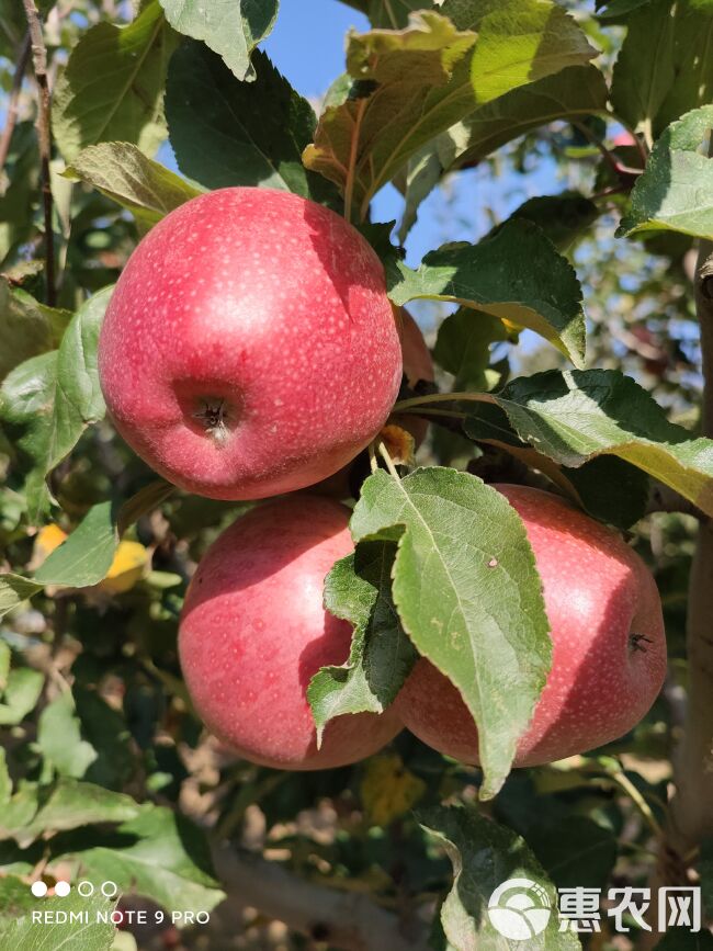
Q1. Estimate the camera's range to the green leaf at pixel (466, 596). [inches] Use a full sentence.
A1. The camera sees the green leaf at pixel (466, 596) at a depth of 13 inches.

Q2. What's the extra depth of the yellow leaf at pixel (388, 789) beyond the apple at pixel (250, 346) in inches? Use a full sentence.
A2. The yellow leaf at pixel (388, 789) is more remote from the camera than the apple at pixel (250, 346) by 9 inches.

Q3. Give the range difference of the surface at (183, 514) relative to the surface at (204, 263). [inches] Use a full sentence.
A3. From the viewpoint, the surface at (183, 514) is farther than the surface at (204, 263) by approximately 8 inches.

Q4. How far is the surface at (638, 405) from where the picture was taken in inches? Use a full sentence.
A4. Measured from the camera, the surface at (638, 405) is 14 inches away.

Q5. the depth at the surface at (83, 354) in inches? Use a full sentence.
A5. The camera sees the surface at (83, 354) at a depth of 16 inches.

Q6. Find the real distance, not the image one, between the yellow leaf at pixel (388, 789) and the apple at pixel (250, 346). [inches] Use a full sentence.
A6. The segment joining the yellow leaf at pixel (388, 789) and the apple at pixel (250, 346) has a length of 11 inches.

